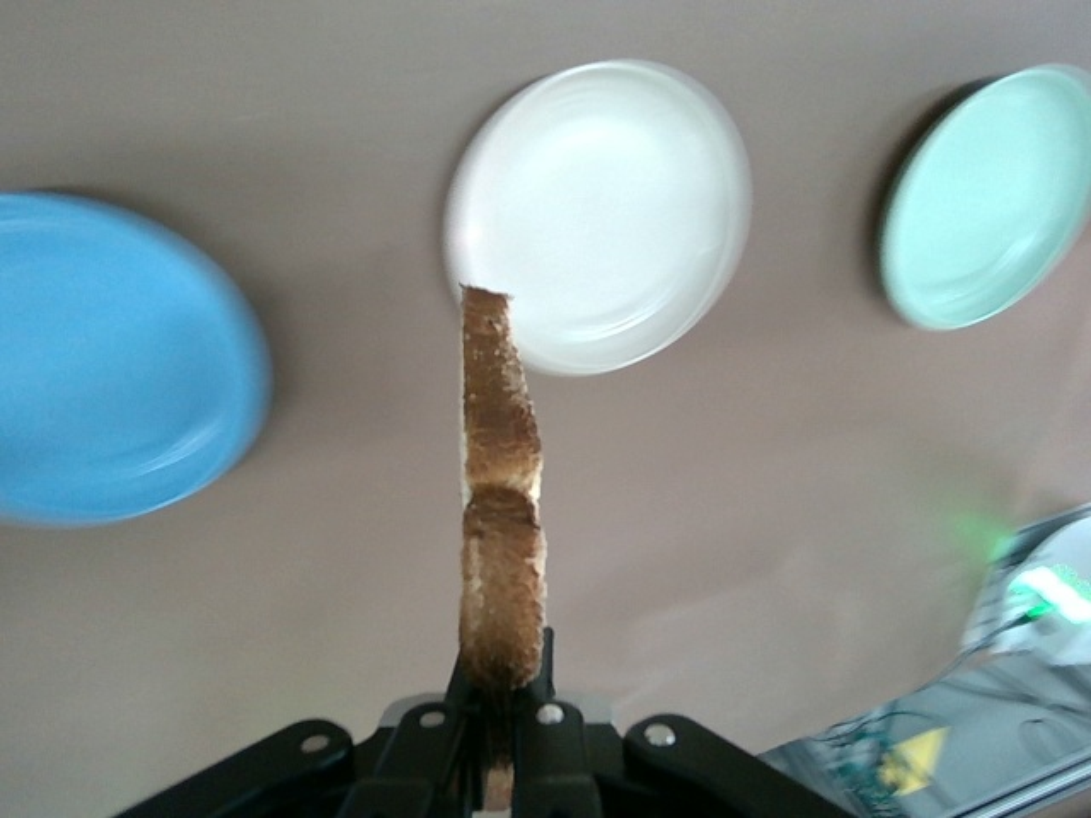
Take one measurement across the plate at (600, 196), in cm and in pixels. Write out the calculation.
Actual size ≈ 19.8 cm
Edges: (506, 102), (698, 317)
Size in the image = sqrt((698 - 506)^2 + (317 - 102)^2) = 288 px
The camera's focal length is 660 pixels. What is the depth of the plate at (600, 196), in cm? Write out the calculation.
Distance from the camera = focal length * actual size / size in the image = 660 * 19.8 / 288 = 45.4 cm
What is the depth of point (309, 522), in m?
0.491
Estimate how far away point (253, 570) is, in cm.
49.6
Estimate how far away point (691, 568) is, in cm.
64.9
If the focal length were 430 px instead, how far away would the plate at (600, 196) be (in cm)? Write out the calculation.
Distance from the camera = focal length * actual size / size in the image = 430 * 19.8 / 288 = 29.6 cm
